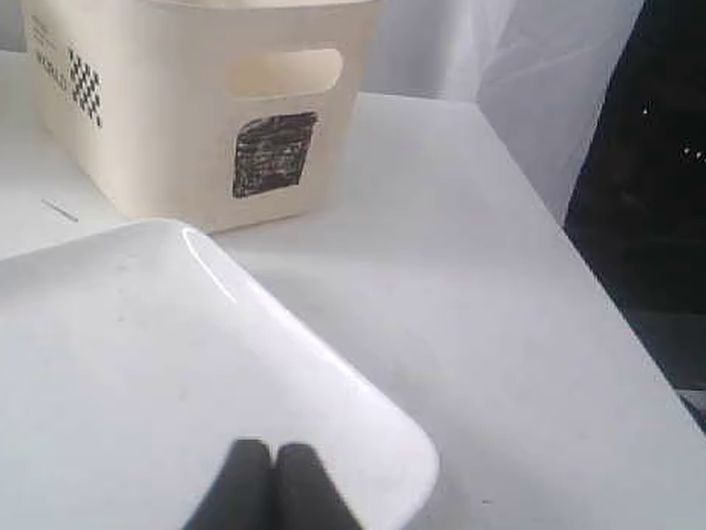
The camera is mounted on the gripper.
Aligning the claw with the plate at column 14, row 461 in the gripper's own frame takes 4.3 in to the left and 4.3 in down.
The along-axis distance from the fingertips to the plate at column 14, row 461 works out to 7.0 in.
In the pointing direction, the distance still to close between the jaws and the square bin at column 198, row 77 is 12.0 in.
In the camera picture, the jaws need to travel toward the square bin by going up.
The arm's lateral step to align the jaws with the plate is 4.3 in to the left.
